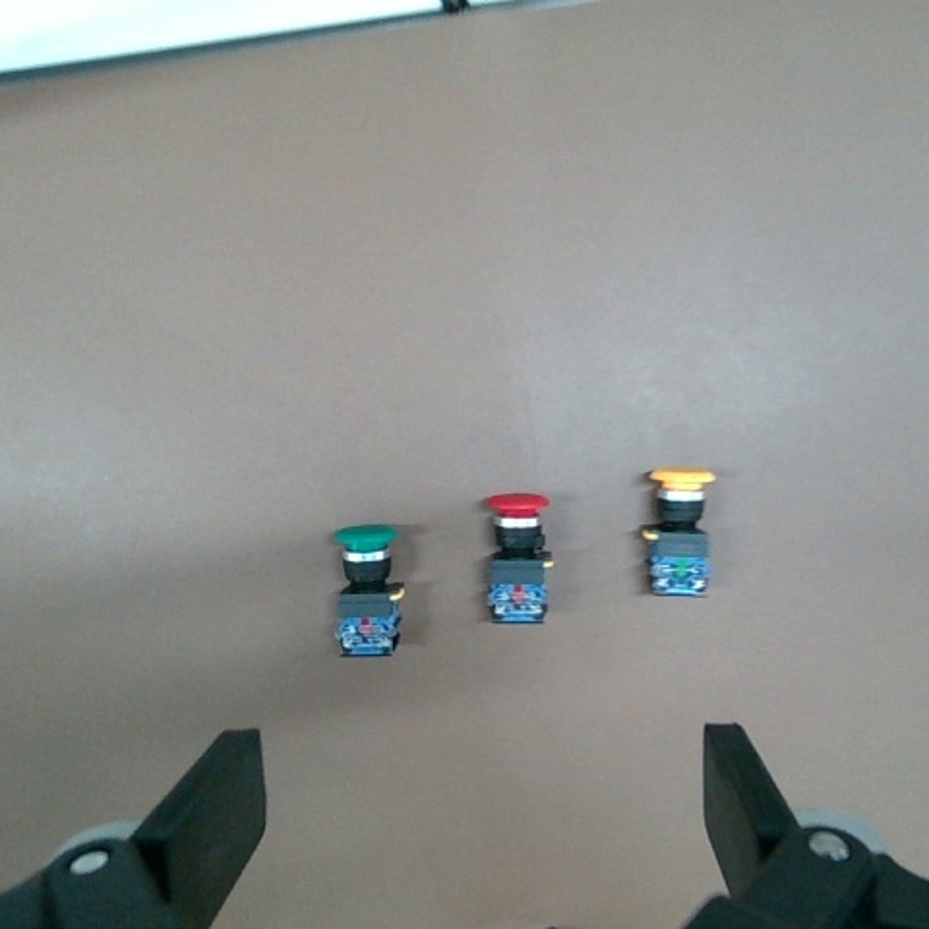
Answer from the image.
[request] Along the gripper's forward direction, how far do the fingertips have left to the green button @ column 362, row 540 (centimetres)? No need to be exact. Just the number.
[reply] 29
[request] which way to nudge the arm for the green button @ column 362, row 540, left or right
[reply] left
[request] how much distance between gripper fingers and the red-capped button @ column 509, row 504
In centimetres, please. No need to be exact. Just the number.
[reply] 29
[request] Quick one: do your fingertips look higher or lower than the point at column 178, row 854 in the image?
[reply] higher
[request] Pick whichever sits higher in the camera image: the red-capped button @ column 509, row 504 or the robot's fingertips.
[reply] the red-capped button @ column 509, row 504
